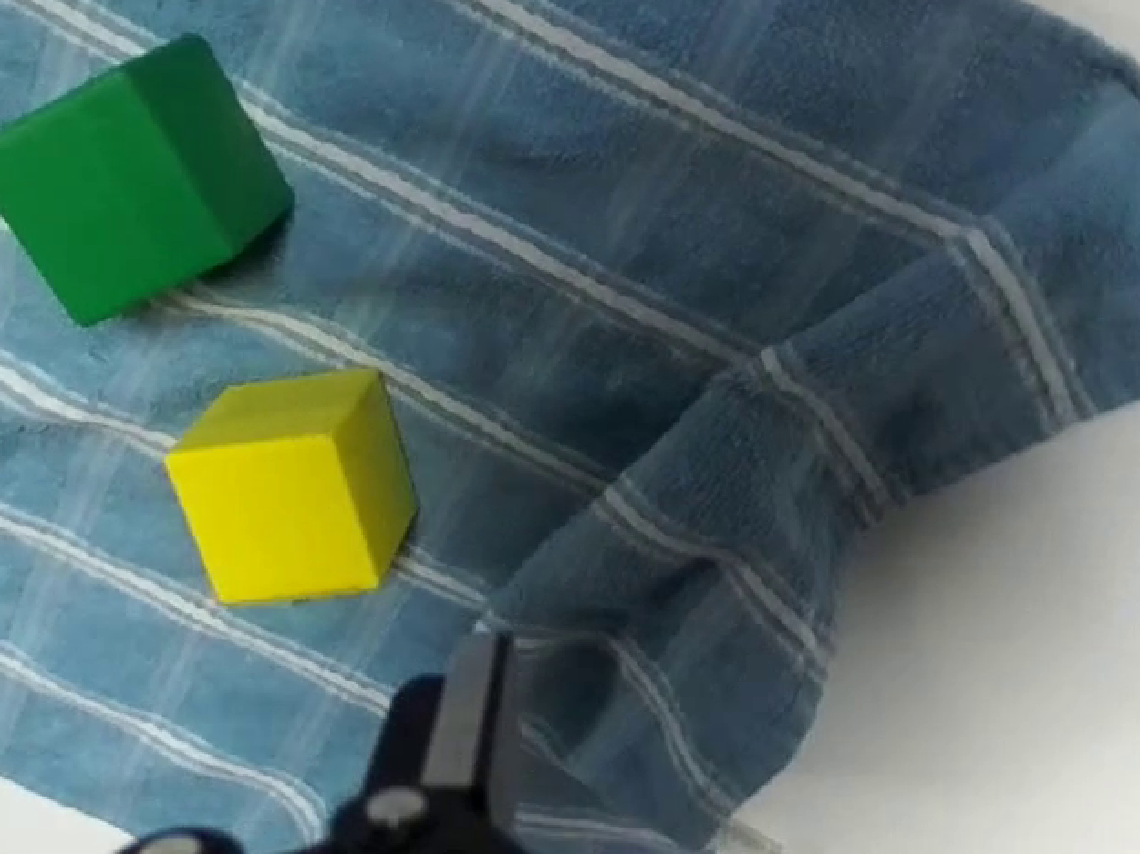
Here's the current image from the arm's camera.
Q1. Would a ruler show the yellow cube at (289,497) as wider than 0.03 metres? Return a boolean.
A1. true

Q2. Report the point-to-point distance between the green cube at (132,185) and the yellow cube at (289,497). In m, please. Just the number.
A2. 0.089

Q3. Camera distance of the yellow cube at (289,497) in m? Just the number.
A3. 0.342

Q4. Estimate depth: the green cube at (132,185). In m, please. Just the number.
A4. 0.302

